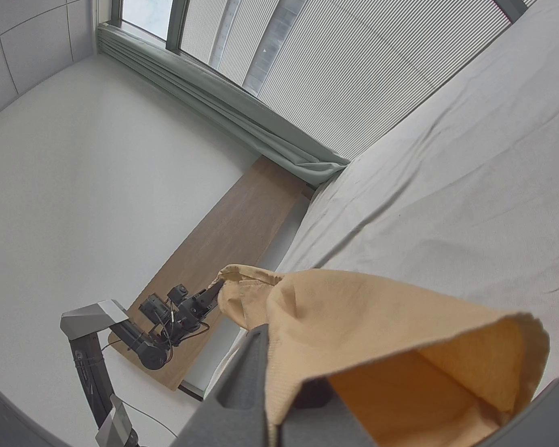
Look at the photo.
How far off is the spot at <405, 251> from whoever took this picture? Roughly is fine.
Approximately 41cm.
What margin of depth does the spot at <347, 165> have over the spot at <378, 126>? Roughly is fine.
Approximately 18cm.
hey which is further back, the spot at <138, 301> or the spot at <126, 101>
The spot at <126, 101>.
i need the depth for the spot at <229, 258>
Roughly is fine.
Approximately 109cm.
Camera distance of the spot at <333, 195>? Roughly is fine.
Approximately 112cm.
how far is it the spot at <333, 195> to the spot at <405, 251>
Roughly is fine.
Approximately 73cm.
